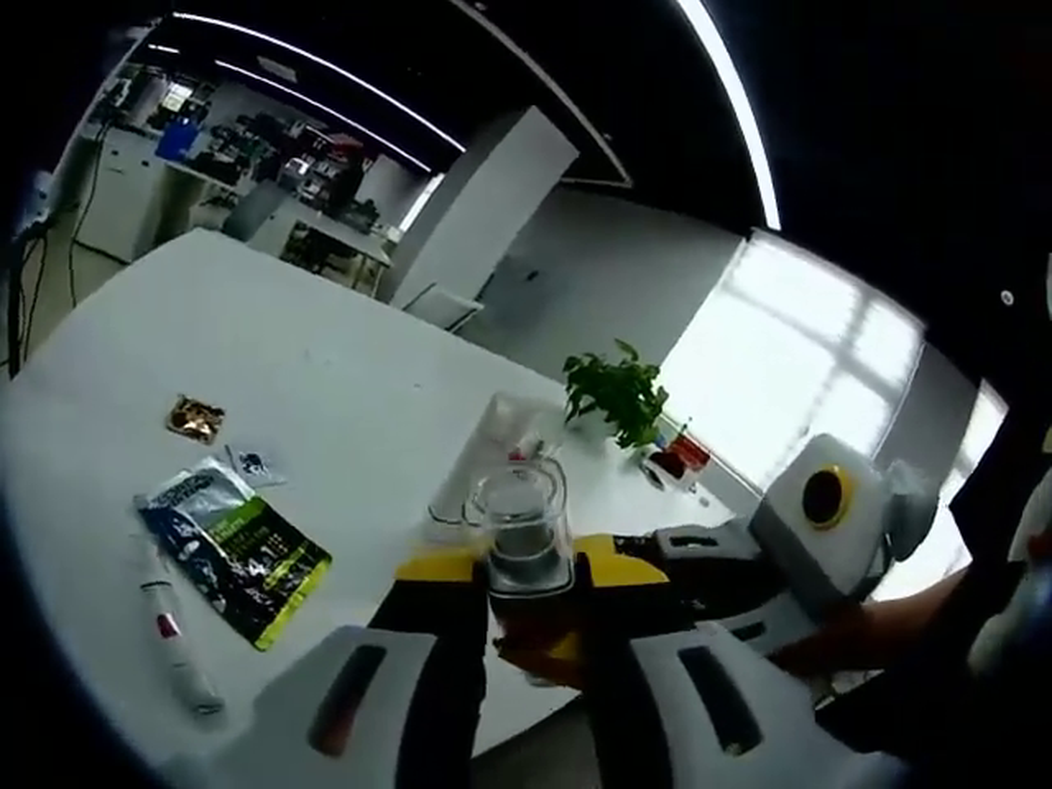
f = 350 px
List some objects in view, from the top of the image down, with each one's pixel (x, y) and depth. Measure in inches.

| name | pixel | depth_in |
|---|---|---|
| white chair | [434, 304] | 52.7 |
| green potted plant | [625, 393] | 41.7 |
| small white packet | [258, 469] | 10.3 |

